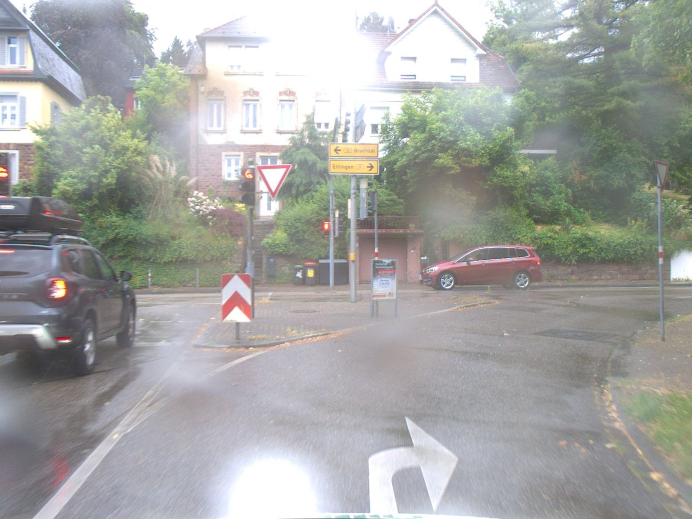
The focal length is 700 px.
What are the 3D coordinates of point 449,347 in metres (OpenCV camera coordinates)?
(1.58, 1.29, 10.72)

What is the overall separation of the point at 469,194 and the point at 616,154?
9.82 meters

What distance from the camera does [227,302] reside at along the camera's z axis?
37.8 ft

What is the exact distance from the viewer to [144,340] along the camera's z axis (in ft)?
36.6

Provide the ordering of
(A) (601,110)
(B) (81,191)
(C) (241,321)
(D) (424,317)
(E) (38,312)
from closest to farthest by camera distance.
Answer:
(E) (38,312) → (C) (241,321) → (D) (424,317) → (B) (81,191) → (A) (601,110)

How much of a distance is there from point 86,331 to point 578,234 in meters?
29.2

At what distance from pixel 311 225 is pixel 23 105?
1915 cm

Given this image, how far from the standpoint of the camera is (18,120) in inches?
1572

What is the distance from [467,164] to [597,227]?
801 centimetres

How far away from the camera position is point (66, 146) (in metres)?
33.1

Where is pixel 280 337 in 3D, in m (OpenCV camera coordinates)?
(-1.07, 1.23, 11.44)

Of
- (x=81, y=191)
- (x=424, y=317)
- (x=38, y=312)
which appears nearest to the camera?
(x=38, y=312)

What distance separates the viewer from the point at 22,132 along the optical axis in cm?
3990

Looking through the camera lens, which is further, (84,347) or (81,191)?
(81,191)

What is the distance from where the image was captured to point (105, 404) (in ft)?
22.5

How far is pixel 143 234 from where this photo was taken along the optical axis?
32470mm

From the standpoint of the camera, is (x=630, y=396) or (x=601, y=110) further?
(x=601, y=110)

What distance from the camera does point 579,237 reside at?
3364 centimetres

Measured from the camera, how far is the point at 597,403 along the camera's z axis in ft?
23.6

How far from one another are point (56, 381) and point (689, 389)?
6755mm

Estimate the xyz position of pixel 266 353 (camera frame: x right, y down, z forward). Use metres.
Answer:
(-1.30, 1.47, 11.41)

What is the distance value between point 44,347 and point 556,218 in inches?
1317
